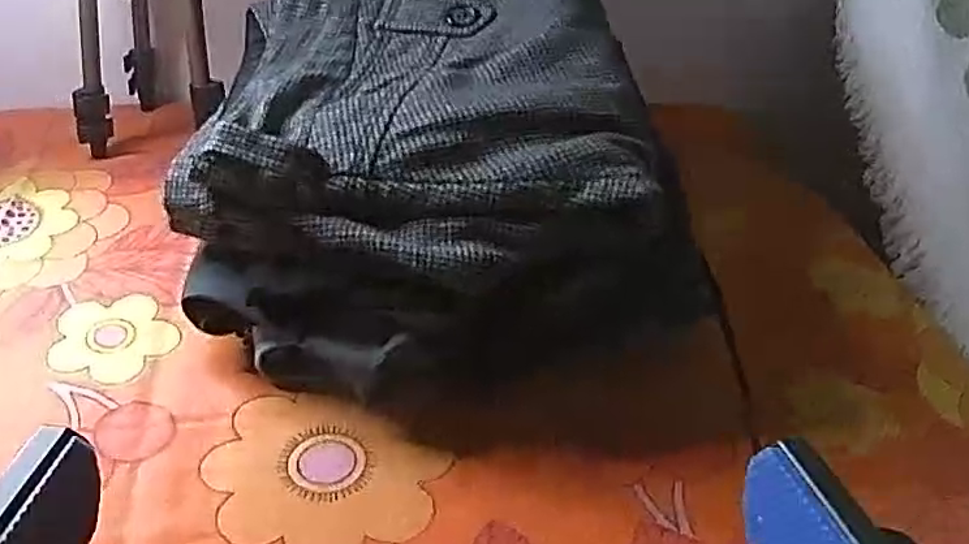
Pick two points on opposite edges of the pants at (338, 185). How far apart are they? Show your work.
Actual span: about 22.8 cm
Edge pixels: (172, 229), (645, 105)
Span in the image = sqrt((645 - 172)^2 + (229 - 105)^2) = 489 px
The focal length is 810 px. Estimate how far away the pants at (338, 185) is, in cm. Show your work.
Depth = focal length * actual span / span in the image = 810 * 22.8 / 489 = 37.8 cm
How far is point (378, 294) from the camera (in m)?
0.34
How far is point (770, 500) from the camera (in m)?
0.10
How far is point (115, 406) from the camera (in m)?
0.35
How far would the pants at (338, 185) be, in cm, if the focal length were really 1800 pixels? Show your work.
Depth = focal length * actual span / span in the image = 1800 * 22.8 / 489 = 83.9 cm
